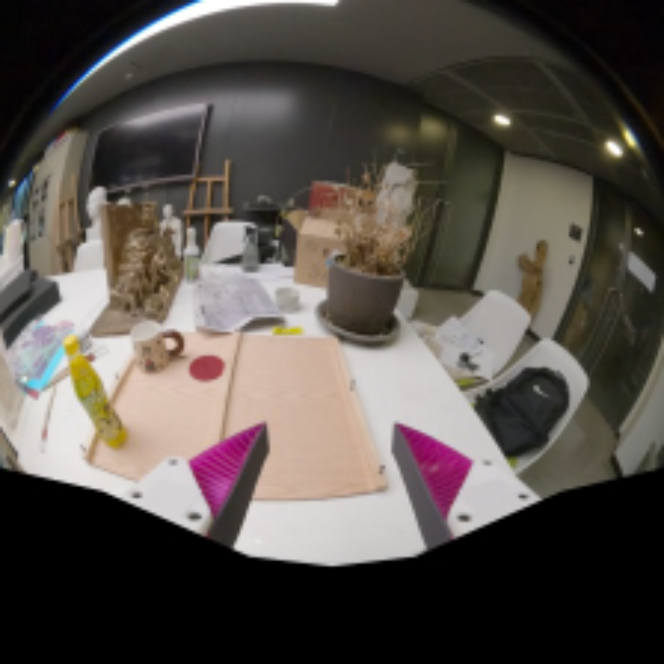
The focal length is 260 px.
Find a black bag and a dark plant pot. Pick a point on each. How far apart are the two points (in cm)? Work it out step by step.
Black bag: pixel (523, 416), depth ≈ 76.9 cm
Dark plant pot: pixel (357, 303), depth ≈ 71.3 cm
Offset in the image plane ≈ 79.8 cm
Depth offset = 76.9 − 71.3 = 5.6 cm
Straight-line distance = √(offset in the image plane² + depth offset²) = √(79.8² + 5.6²) = 80.0 cm
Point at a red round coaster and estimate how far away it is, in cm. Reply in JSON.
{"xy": [208, 369], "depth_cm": 55.7}
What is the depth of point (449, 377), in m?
0.673
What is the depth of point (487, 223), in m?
3.264
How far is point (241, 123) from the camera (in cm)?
177.6
